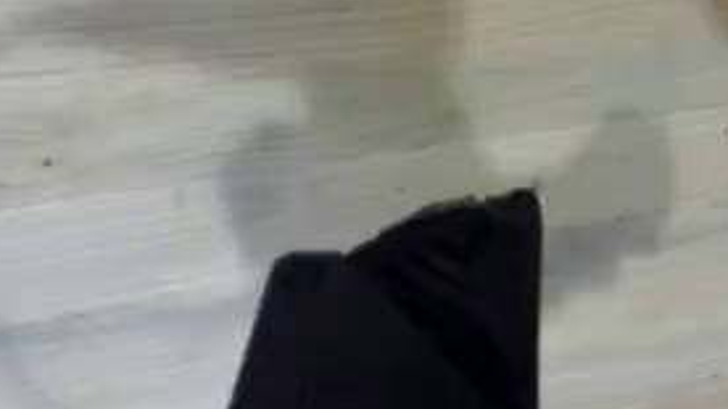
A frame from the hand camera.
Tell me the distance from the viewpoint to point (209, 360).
43.9 cm
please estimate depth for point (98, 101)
42.1 cm
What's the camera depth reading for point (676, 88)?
44.3 cm
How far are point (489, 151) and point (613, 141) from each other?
6.1 cm
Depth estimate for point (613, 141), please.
44.3 cm
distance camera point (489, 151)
43.8 cm
